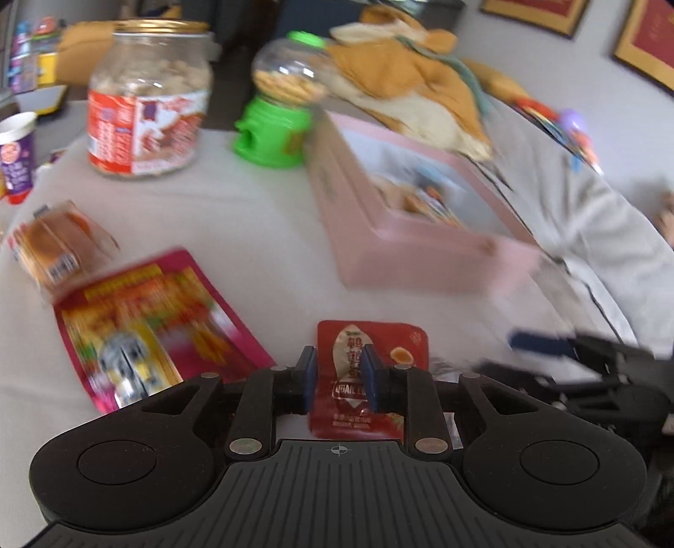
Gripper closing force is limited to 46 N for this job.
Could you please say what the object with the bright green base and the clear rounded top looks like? It looks like a small candy or gumball dispenser.
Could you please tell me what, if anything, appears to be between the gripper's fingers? A small red packet appears between the fingertips, though it isn't clear whether they are touching it.
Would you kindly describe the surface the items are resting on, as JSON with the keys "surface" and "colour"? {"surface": "cloth-like covering", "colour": "white"}
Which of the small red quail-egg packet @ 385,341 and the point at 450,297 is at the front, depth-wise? small red quail-egg packet @ 385,341
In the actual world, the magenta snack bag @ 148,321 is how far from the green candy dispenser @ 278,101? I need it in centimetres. 24.7
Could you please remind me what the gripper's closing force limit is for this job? The closing force limit is 46 N.
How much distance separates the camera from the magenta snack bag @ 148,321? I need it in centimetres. 13.6
